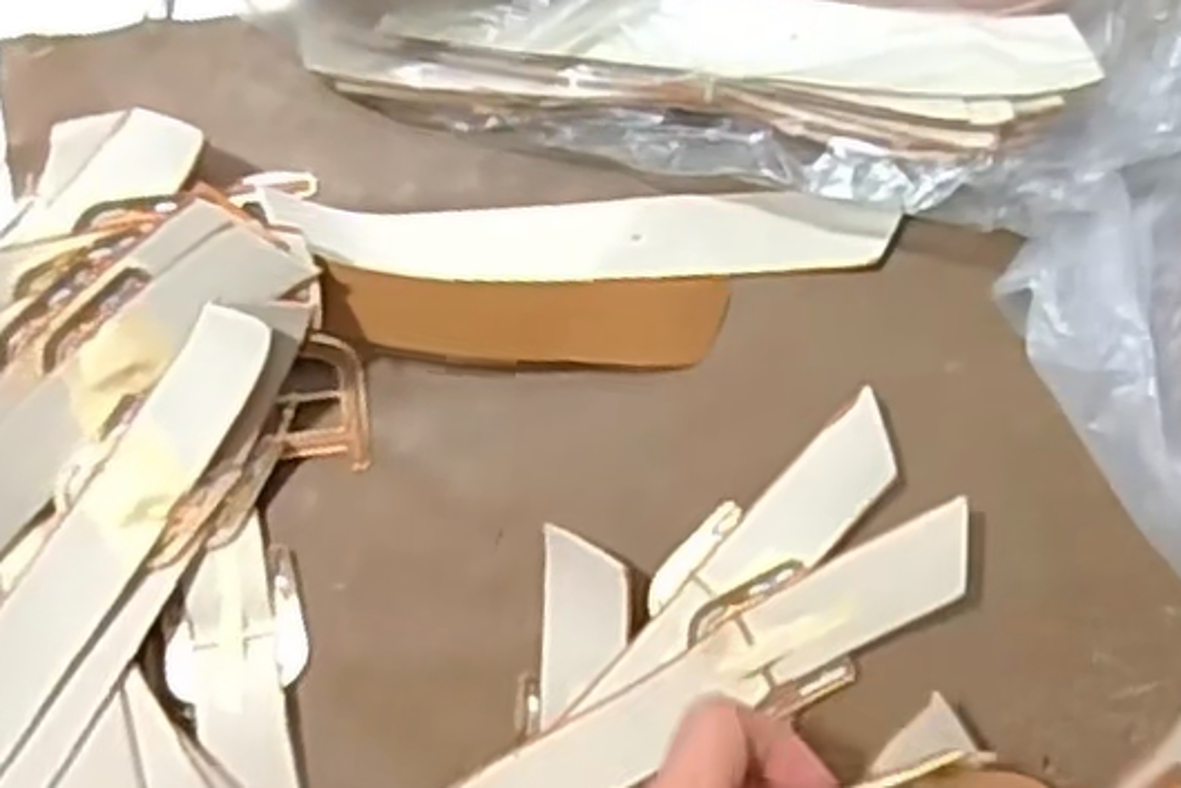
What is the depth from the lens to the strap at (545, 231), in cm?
48.1
